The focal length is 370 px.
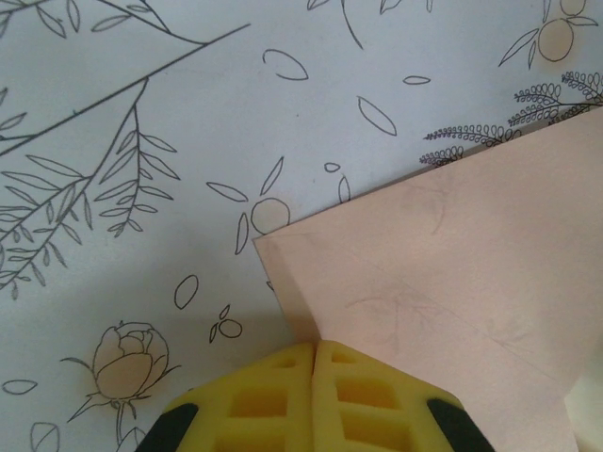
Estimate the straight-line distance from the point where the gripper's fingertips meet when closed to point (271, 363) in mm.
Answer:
18

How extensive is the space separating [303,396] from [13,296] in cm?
6.3

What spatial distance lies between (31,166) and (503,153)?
4.37 inches

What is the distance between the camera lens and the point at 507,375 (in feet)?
0.347

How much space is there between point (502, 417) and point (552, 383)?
0.062 ft

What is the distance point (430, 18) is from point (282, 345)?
0.087m

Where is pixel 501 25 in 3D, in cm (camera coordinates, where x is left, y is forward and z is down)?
(-5.0, 9.2, -5.1)

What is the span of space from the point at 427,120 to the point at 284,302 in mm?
58

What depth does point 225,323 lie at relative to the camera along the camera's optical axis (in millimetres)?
87

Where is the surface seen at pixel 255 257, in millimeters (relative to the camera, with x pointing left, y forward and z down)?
(11, 86, 7)

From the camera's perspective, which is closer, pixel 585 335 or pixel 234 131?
pixel 234 131

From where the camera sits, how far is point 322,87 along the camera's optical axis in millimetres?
84

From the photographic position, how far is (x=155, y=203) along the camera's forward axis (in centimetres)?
7.9

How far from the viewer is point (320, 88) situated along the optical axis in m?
0.084

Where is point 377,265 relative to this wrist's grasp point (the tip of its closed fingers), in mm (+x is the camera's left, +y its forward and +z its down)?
(-17, 0, -25)

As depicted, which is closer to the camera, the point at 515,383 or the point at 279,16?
the point at 279,16

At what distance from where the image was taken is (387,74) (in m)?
0.087

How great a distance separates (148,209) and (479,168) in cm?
8.3

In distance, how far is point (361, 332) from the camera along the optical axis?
0.315ft

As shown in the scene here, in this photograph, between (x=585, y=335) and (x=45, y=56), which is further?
(x=585, y=335)

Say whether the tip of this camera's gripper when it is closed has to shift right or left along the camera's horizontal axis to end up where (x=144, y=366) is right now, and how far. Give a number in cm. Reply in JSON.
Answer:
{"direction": "left", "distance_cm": 3.9}

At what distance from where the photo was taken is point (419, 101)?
0.090 m

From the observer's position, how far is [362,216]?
0.298ft

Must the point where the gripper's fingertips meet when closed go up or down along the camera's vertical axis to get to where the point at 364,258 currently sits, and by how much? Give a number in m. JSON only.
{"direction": "up", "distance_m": 0.026}

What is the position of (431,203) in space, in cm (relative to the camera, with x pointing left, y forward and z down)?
(-3.3, 9.5, -0.6)
